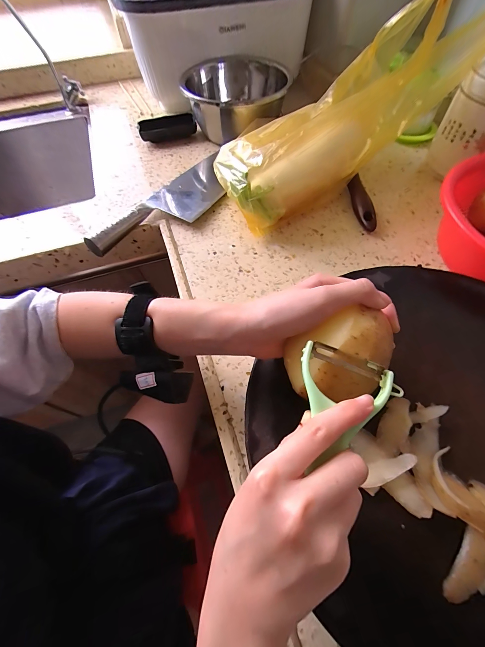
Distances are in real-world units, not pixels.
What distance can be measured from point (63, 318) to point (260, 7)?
62.7 centimetres

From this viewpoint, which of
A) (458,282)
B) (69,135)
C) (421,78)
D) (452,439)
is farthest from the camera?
(69,135)

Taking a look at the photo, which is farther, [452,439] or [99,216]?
[99,216]

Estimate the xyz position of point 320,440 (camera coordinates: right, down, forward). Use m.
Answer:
(0.042, 0.064, 0.149)

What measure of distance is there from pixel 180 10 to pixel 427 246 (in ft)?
1.864

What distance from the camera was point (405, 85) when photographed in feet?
1.162

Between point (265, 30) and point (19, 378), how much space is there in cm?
73.4

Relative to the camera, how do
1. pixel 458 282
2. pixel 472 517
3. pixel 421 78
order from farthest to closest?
pixel 421 78
pixel 458 282
pixel 472 517

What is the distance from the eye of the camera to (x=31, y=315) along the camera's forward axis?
0.794 feet

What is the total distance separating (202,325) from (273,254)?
0.208 metres

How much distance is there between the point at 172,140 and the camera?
0.544m

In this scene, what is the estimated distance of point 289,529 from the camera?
12.8cm

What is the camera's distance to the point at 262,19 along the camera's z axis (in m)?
0.502

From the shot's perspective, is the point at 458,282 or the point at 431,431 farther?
the point at 458,282

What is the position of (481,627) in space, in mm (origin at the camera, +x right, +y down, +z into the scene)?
(143, 182, 163)

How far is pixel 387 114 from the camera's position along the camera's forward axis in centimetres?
37.2

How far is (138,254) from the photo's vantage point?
450 mm

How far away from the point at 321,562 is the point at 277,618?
0.113ft

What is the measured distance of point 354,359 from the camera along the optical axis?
0.180 meters

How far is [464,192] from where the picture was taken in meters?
0.358

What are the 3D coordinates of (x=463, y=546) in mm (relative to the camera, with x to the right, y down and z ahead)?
(141, 142, 174)

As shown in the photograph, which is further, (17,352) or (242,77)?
(242,77)

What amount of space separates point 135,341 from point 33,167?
787 millimetres
